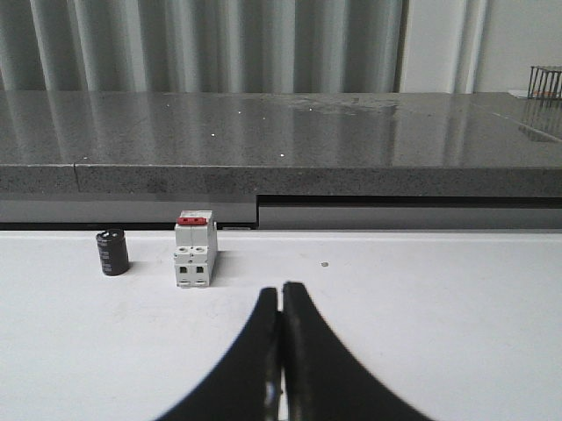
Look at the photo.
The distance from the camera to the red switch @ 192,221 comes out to 46.2cm.
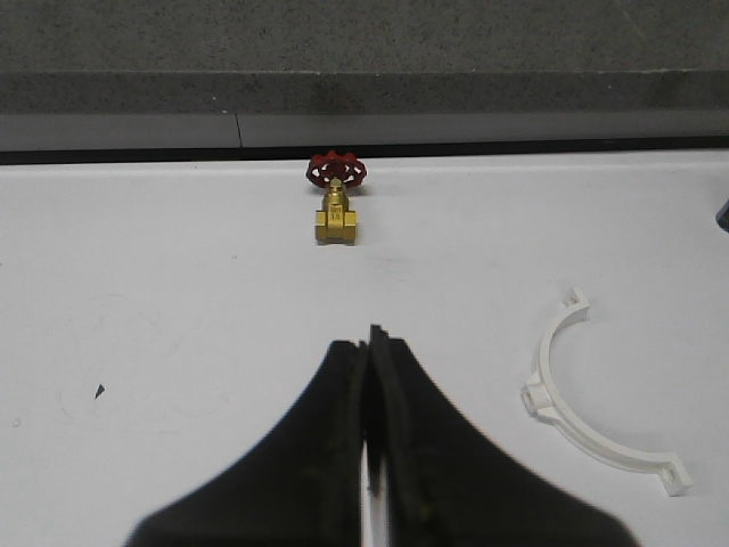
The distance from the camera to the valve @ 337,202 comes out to 45.9cm.
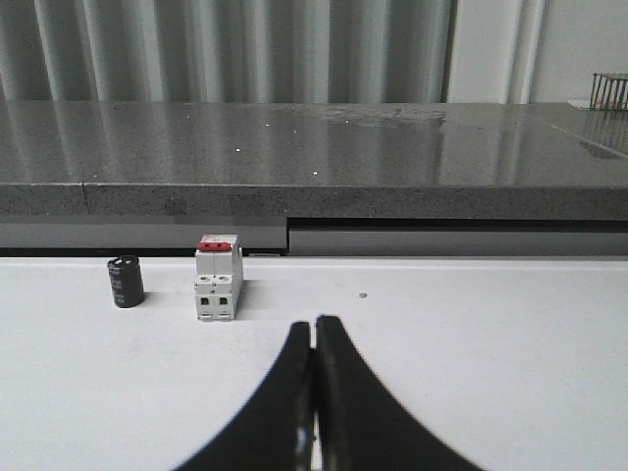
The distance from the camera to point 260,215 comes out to 56.1cm.
